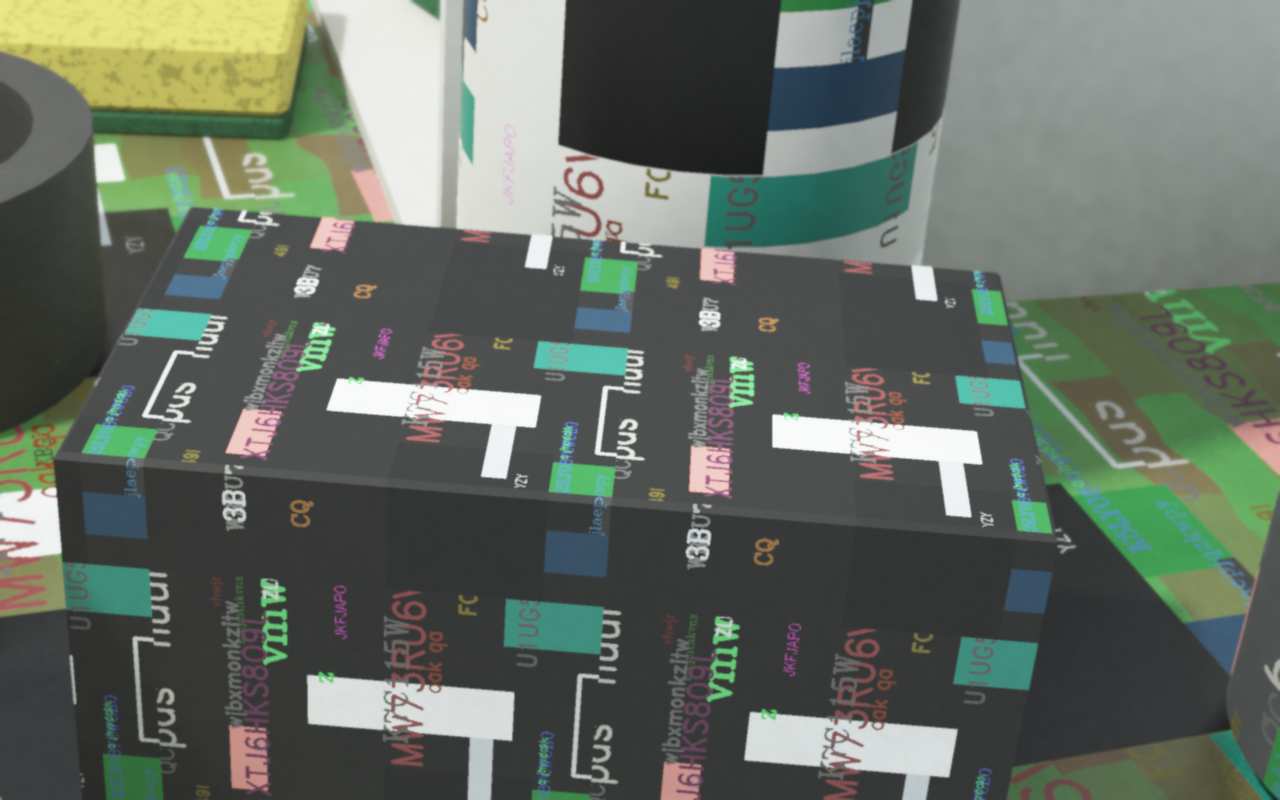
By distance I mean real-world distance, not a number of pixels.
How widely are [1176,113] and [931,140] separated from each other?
126mm

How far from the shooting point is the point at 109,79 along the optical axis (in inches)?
20.85

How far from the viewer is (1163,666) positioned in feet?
1.226

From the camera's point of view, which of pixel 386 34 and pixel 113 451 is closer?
pixel 113 451

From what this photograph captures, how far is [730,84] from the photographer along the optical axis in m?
0.341

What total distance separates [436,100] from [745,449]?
300 millimetres

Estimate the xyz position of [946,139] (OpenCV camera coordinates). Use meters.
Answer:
(0.067, -0.057, 0.465)

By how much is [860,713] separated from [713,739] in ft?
0.066

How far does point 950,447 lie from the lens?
28.2cm

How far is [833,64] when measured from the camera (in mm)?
344

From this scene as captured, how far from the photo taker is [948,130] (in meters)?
0.464

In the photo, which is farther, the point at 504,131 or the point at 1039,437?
the point at 1039,437

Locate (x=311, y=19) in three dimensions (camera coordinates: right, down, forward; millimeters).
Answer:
(-95, -110, 617)

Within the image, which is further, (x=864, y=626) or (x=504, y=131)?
(x=504, y=131)

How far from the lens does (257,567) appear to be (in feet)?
0.897

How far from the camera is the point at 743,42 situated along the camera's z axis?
0.338 meters

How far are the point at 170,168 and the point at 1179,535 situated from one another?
26.1 centimetres
